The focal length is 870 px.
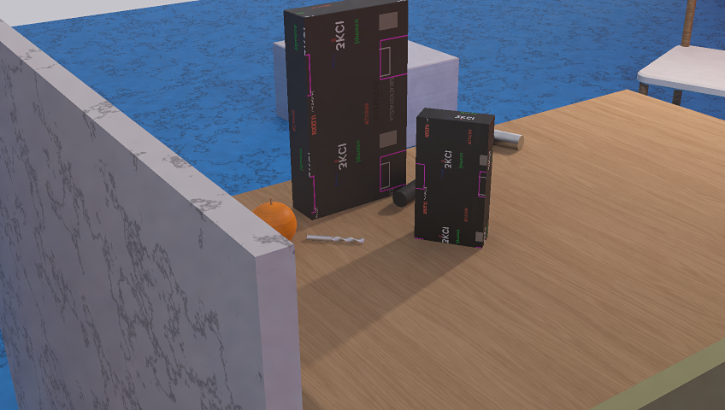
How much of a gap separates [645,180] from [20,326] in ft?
3.070

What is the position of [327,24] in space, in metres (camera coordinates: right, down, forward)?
(-0.046, -0.240, 1.148)

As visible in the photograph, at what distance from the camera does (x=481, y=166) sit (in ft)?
3.672

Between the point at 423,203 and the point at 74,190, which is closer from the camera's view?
the point at 74,190

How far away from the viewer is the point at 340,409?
0.869m

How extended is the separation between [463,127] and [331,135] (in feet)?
0.675

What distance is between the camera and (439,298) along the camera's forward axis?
1056 millimetres

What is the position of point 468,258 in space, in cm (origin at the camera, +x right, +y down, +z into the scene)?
(14.0, 7.1, 114.6)

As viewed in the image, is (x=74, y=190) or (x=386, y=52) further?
(x=386, y=52)

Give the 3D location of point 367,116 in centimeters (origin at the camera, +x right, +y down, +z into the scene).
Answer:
(0.7, -12.7, 124.3)

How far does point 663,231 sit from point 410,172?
0.403m

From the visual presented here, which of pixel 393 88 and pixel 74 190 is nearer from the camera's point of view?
pixel 74 190

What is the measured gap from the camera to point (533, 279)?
3.592ft

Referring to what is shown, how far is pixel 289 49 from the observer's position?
1176 mm

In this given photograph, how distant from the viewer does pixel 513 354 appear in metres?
0.951

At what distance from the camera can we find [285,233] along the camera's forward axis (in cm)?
115.0

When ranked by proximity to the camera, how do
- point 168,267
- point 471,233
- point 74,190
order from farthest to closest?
1. point 471,233
2. point 74,190
3. point 168,267

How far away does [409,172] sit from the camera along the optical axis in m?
1.404

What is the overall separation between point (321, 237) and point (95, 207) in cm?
61.1

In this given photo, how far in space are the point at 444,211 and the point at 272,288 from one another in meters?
0.787

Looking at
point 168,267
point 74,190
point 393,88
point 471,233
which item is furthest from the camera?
point 393,88

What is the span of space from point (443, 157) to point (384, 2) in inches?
9.51

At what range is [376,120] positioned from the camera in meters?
1.255
